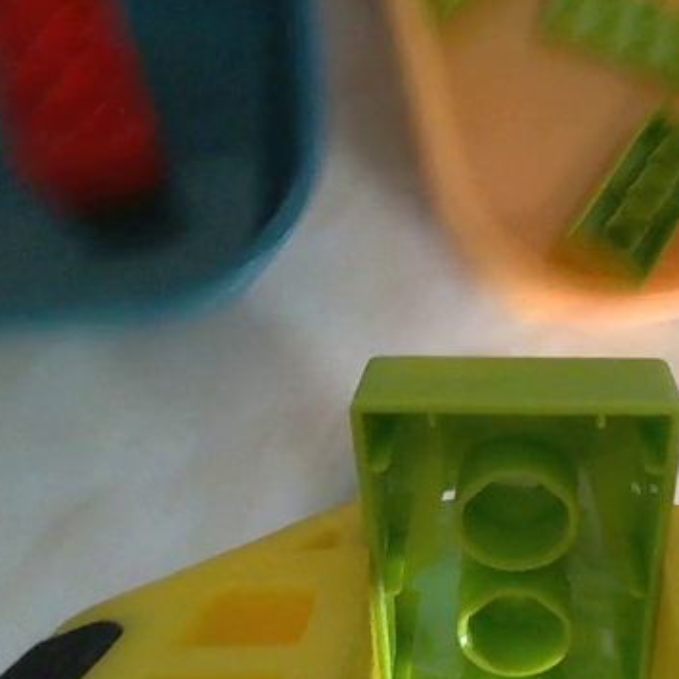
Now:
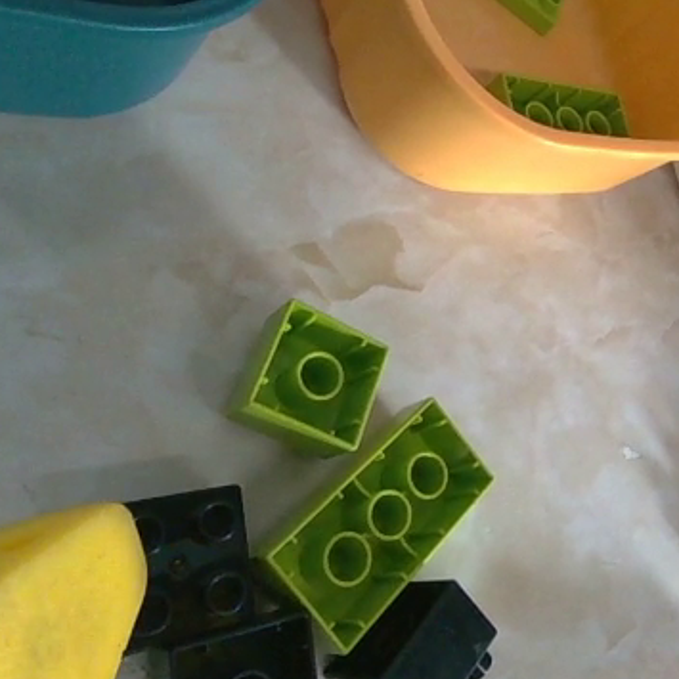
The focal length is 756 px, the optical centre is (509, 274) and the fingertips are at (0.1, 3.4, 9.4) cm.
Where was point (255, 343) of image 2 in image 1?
[355, 487]
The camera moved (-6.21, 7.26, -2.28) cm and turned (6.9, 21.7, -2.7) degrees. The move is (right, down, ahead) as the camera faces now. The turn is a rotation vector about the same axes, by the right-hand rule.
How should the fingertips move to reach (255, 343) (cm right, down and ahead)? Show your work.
In image 1: (355, 487)
Lens distortion: small
Without the rotation = (355, 487) rotated by (-6.9, -21.7, 2.7) degrees = (-19, 622)
Shift in y = 622 − 343 = 279 px
Pixels from centre = 622 − 274 = 348 px
Depth = (focal length × move down − pixels from centre × move ahead) ÷ shift = (756 × 7.26 − 348 × (-2.28)) ÷ 279 = (5488.56 − (-793.44)) ÷ 279 = 6282 ÷ 279 = 22.5 cm
Right of the camera = (x − centre x) × depth ÷ focal length = (255 − 509) × 22.5 ÷ 756 = -7.6 cm
Down from the camera = (y − centre y) × depth ÷ focal length = (343 − 274) × 22.5 ÷ 756 = 2.1 cm
From the fingertips = (right, down, depth) − fingertips = (-7.6, 2.1, 22.5) − (0.1, 3.4, 9.4) = (-7.7, -1.3, 13.1) cm
Would closing now pinch that exact spot? no
